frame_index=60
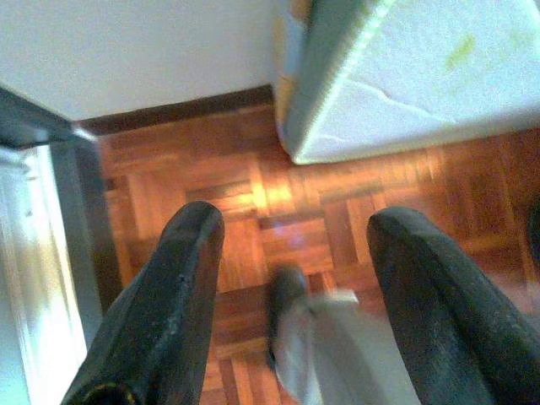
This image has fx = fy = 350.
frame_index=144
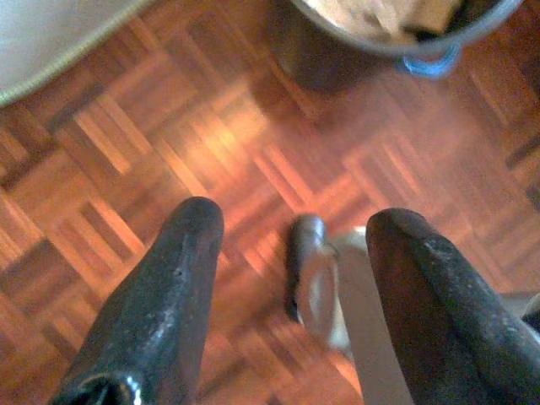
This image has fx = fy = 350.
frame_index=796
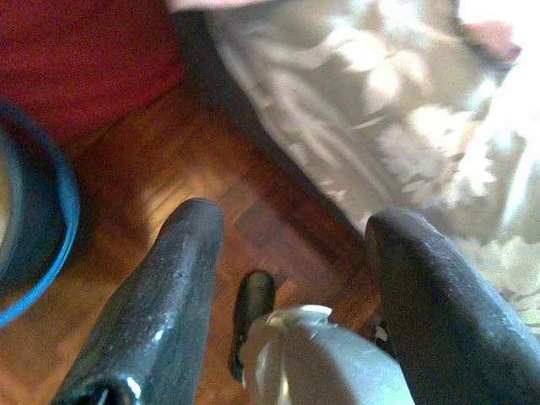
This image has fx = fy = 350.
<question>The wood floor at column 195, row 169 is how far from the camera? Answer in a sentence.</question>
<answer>The distance between the camera and the wood floor at column 195, row 169 comes out to 0.665 m.</answer>
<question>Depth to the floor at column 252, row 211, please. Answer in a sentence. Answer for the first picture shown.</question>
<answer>Relative to the camera, the floor at column 252, row 211 sits at a depth of 0.663 m.</answer>
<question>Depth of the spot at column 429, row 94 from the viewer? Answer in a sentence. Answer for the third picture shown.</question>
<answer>The spot at column 429, row 94 sits 0.279 m from the camera.</answer>
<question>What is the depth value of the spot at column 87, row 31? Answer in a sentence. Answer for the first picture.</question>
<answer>The spot at column 87, row 31 sits 0.357 m from the camera.</answer>
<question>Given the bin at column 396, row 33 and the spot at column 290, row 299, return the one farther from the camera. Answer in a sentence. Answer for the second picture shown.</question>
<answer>Checking the bin at column 396, row 33 against the spot at column 290, row 299, the farther from the camera turns out to be the spot at column 290, row 299.</answer>
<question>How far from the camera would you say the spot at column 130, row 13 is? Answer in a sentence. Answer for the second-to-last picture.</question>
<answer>The image puts the spot at column 130, row 13 at a depth of 0.573 m.</answer>
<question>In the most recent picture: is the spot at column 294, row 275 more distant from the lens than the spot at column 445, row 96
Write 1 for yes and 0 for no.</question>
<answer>1</answer>
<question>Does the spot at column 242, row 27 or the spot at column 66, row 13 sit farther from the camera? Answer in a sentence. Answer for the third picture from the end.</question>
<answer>Seen from the camera, of the spot at column 242, row 27 and the spot at column 66, row 13 the further one is the spot at column 242, row 27.</answer>
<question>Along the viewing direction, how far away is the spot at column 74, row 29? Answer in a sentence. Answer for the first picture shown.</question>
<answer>The depth of the spot at column 74, row 29 is 0.350 m.</answer>
